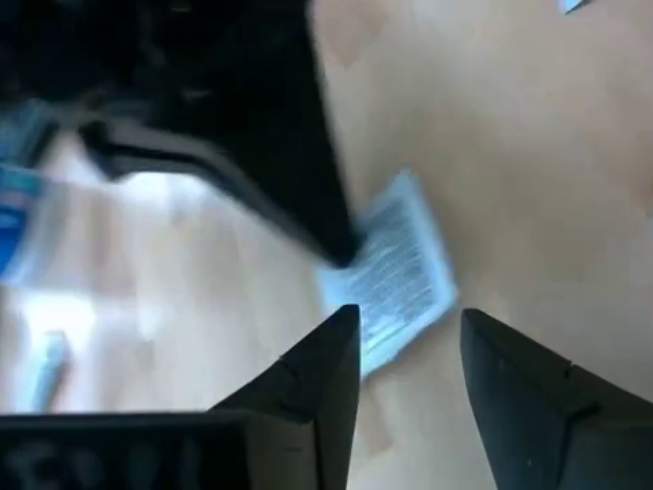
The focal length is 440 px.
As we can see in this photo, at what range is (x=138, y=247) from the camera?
0.270m

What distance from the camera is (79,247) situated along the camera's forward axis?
0.345 m

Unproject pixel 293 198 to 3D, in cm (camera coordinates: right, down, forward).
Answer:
(-0.9, -1.4, 13.0)

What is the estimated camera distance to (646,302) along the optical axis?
0.084 m

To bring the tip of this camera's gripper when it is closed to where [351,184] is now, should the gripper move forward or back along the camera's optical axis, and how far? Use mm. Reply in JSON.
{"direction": "forward", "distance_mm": 47}

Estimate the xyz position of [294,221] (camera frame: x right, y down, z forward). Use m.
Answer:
(-0.009, -0.007, 0.132)

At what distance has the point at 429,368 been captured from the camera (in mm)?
116

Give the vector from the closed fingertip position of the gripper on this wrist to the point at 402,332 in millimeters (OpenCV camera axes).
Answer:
(0, 5, 16)

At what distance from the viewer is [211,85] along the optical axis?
0.383 ft

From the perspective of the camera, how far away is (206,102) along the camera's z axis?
0.385 feet

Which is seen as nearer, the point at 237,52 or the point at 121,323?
the point at 237,52

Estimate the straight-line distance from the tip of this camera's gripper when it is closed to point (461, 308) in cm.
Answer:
1.6

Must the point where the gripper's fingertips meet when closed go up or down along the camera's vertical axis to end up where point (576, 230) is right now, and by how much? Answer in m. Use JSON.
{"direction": "up", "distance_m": 0.023}

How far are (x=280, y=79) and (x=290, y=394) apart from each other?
0.088m

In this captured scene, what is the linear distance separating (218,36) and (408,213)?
0.069m

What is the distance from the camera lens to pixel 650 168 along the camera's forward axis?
0.089 metres

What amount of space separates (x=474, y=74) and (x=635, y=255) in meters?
0.070

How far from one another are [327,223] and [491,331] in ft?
0.213

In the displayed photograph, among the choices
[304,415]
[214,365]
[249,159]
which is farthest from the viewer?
[214,365]

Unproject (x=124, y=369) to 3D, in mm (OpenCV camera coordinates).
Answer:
(-107, 66, 245)

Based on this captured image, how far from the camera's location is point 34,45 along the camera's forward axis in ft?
0.350

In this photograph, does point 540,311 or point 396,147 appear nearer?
point 540,311

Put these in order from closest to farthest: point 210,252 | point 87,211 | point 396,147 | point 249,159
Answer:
point 249,159
point 396,147
point 210,252
point 87,211

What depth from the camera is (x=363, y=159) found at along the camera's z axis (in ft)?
0.501

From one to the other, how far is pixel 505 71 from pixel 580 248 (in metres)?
0.056

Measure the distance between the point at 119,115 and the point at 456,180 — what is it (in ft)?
0.296

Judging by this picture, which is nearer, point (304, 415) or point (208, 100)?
point (304, 415)
